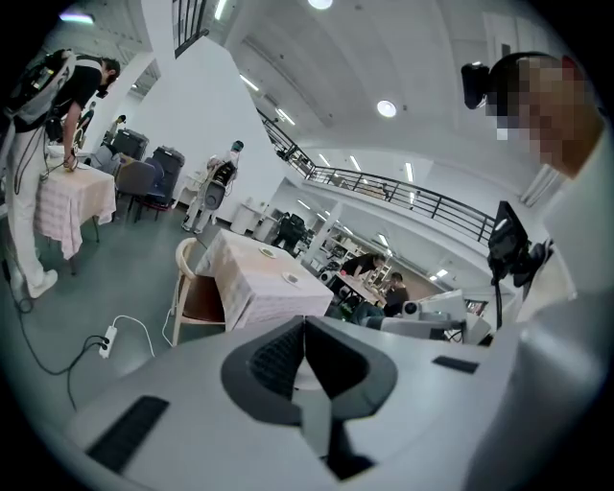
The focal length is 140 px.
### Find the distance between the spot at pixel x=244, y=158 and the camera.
10.1 feet

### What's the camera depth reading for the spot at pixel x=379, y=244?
19.5 feet

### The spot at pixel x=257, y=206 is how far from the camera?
12.8 feet

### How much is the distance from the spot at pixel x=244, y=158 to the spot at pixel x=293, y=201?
12.2 feet

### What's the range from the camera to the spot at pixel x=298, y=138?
22.5 feet

